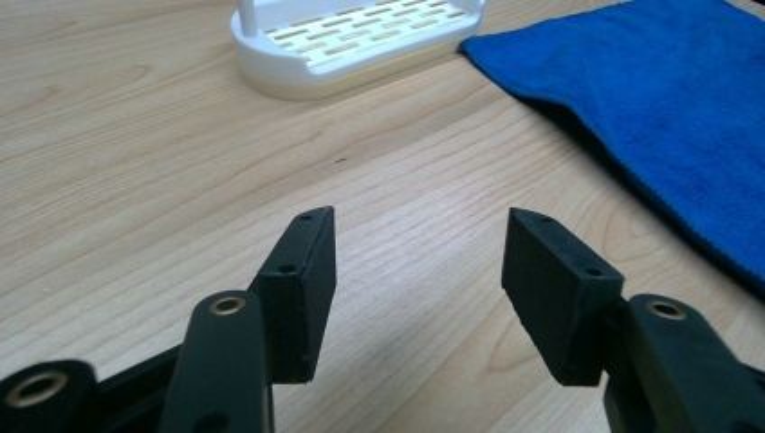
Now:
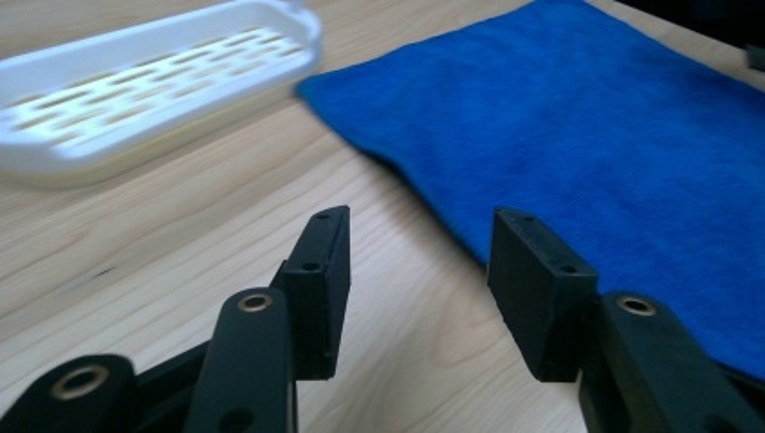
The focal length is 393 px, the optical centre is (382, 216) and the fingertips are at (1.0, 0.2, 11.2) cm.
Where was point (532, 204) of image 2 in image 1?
[676, 155]
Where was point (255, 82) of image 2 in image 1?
[432, 35]
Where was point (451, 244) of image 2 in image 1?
[608, 176]
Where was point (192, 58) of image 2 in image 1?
[378, 12]
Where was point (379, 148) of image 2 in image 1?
[545, 95]
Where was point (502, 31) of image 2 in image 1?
[633, 15]
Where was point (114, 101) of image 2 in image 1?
[327, 39]
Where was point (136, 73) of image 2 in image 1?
[339, 19]
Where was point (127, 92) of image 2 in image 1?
[334, 34]
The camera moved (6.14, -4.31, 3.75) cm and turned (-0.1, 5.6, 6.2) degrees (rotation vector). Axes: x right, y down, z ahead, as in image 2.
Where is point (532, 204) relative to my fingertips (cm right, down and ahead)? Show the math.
In image 1: (676, 155)
Lens distortion: small
With the camera's turn undone = (676, 155) rotated by (0.1, -5.6, -6.2) degrees = (613, 131)
Disparity in x = 613 - 532 = 81 px
Pixels from centre = 613 - 382 = 231 px
Depth = (focal length × move right - pixels from centre × move ahead) / disparity = (393 × 6.14 - 231 × 3.75) / 81 = (2413.02 - 866.25) / 81 = 1546.77 / 81 = 19.1 cm
Right of the camera = (x - centre x) × depth / focal length = (532 - 382) × 19.1 / 393 = 7.3 cm
Down from the camera = (y - centre y) × depth / focal length = (204 - 216) × 19.1 / 393 = -0.6 cm
From the fingertips = (right, down, depth) - fingertips = (7.3, -0.6, 19.1) - (1.0, 0.2, 11.2) = (6.3, -0.8, 7.9) cm
Between the fingers? no
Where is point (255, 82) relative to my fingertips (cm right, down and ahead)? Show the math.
In image 1: (432, 35)
Lens distortion: small
With the camera's turn undone = (432, 35) rotated by (0.1, -5.6, -6.2) degrees = (374, 33)
Disparity in x = 374 - 255 = 119 px
Pixels from centre = 374 - 382 = -8 px
Depth = (focal length × move right - pixels from centre × move ahead) / disparity = (393 × 6.14 - (-8) × 3.75) / 119 = (2413.02 - (-30)) / 119 = 2443.02 / 119 = 20.5 cm
Right of the camera = (x - centre x) × depth / focal length = (255 - 382) × 20.5 / 393 = -6.6 cm
Down from the camera = (y - centre y) × depth / focal length = (82 - 216) × 20.5 / 393 = -7.0 cm
From the fingertips = (right, down, depth) - fingertips = (-6.6, -7.0, 20.5) - (1.0, 0.2, 11.2) = (-7.6, -7.2, 9.3) cm
Between the fingers? no
